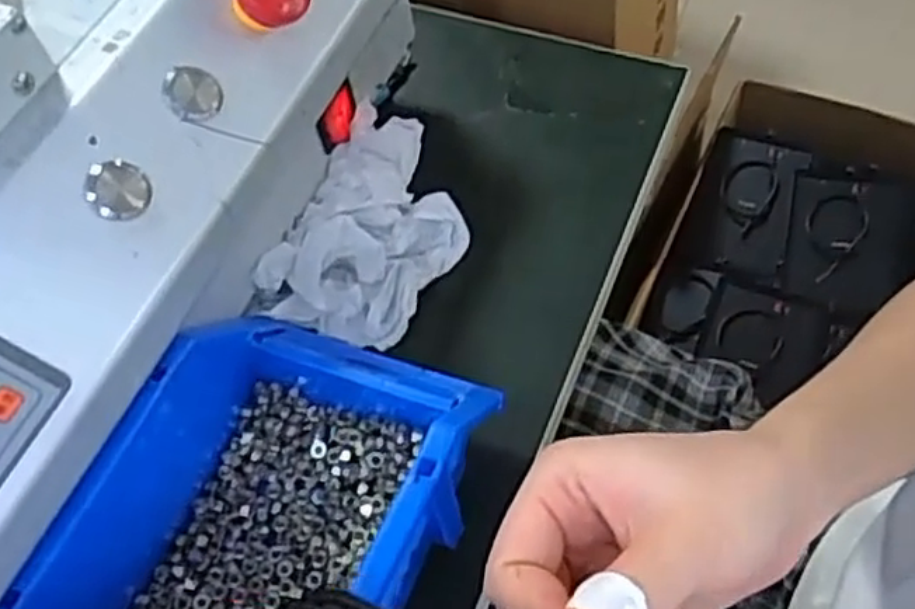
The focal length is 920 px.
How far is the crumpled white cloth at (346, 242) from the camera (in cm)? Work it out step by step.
Edge pixels: (415, 118), (281, 320)
Actual span: about 11.6 cm
Span in pixels = sqrt((415 - 281)^2 + (320 - 118)^2) = 242 px
Distance from the camera = focal length * actual span / span in pixels = 920 * 11.6 / 242 = 44.1 cm
